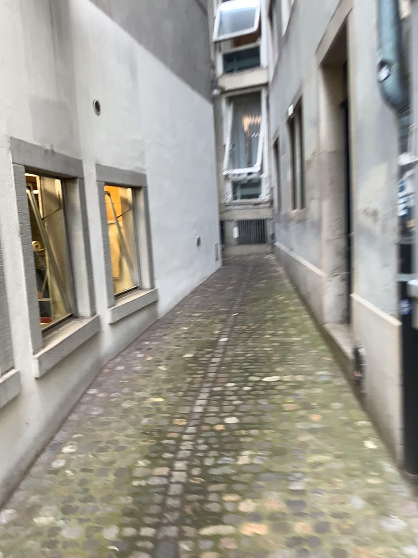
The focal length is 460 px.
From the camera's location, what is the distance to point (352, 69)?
9.63 feet

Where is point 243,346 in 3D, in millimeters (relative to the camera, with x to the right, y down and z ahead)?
(341, 703, 4430)

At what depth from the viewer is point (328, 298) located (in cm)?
405

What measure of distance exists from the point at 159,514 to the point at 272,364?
6.22ft

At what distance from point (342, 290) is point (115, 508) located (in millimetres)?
2297

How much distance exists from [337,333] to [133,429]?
5.77 ft

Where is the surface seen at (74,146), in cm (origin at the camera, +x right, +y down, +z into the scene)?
(-107, -102, 372)

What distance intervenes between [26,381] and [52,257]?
141cm

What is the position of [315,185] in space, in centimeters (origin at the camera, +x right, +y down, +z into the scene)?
(103, -84, 445)

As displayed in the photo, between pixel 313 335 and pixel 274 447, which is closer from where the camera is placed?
pixel 274 447

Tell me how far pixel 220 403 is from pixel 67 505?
128 centimetres

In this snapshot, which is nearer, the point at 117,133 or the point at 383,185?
the point at 383,185

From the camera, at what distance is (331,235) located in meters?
4.06

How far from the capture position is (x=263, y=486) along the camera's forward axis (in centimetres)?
242

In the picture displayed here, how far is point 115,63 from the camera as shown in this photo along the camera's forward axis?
4.72 metres

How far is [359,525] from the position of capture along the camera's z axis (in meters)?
2.12

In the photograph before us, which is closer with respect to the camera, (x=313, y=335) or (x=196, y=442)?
(x=196, y=442)

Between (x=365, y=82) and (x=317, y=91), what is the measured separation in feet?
5.18

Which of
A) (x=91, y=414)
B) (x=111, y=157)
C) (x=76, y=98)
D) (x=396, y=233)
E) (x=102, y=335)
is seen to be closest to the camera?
(x=396, y=233)

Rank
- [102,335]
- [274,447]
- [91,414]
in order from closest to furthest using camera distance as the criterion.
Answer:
[274,447], [91,414], [102,335]

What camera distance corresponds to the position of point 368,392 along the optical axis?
2918mm

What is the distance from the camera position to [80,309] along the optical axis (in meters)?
3.99

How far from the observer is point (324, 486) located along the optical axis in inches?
93.8
